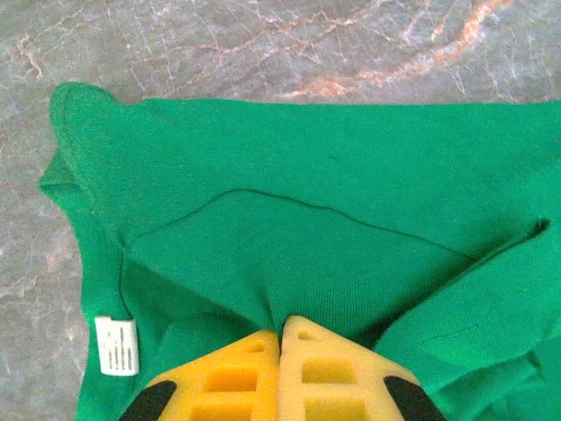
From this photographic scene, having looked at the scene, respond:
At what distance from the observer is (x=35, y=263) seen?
0.605ft

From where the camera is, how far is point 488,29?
0.165 metres

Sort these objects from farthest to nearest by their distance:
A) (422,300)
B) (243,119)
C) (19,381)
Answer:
(19,381), (243,119), (422,300)

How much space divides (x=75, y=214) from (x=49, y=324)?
6.7cm

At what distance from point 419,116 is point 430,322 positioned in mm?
95

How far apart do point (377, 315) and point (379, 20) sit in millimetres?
139

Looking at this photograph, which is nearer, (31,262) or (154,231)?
(154,231)

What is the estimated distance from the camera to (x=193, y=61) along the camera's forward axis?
174 mm

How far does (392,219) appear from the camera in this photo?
0.529 ft

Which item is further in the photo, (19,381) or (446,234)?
(19,381)

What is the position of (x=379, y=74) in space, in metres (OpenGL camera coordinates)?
(0.051, 0.068, -0.169)

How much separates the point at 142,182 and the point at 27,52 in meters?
0.100

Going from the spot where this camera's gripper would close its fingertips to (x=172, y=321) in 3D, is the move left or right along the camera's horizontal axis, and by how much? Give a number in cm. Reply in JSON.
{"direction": "left", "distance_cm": 5.2}

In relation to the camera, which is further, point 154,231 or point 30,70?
point 30,70

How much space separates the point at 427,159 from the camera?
16.3 centimetres

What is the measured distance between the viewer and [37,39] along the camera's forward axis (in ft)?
0.585

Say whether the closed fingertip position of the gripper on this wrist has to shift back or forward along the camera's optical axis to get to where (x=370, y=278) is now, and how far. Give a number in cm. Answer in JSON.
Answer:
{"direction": "forward", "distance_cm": 5.6}

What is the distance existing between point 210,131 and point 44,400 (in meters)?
0.173

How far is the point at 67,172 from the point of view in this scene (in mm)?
166

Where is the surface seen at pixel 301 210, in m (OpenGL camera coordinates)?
(0.012, 0.001, -0.163)

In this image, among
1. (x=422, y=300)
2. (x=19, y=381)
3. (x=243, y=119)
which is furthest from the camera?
(x=19, y=381)

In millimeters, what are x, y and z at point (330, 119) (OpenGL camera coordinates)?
(26, 44, -166)

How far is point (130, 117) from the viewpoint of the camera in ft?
0.536

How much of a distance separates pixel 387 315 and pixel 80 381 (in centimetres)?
16.7

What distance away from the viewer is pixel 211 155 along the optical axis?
0.539ft

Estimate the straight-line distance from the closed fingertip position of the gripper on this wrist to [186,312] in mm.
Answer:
83

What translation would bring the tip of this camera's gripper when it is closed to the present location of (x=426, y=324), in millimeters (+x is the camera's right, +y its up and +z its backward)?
(56, -8, -36)
